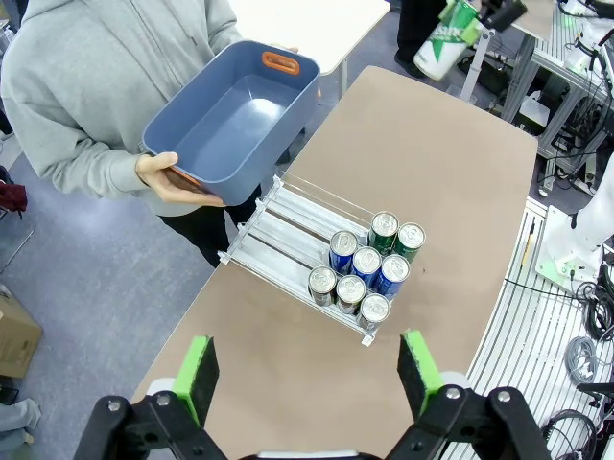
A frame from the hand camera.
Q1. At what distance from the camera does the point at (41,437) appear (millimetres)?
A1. 1304 millimetres

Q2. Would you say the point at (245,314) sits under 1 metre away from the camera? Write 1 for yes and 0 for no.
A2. 1

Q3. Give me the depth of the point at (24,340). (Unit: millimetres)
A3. 1438 millimetres

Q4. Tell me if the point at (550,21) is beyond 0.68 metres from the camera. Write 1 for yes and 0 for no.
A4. 1

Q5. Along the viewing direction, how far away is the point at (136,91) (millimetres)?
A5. 526 millimetres

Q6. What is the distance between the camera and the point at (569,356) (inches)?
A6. 28 inches

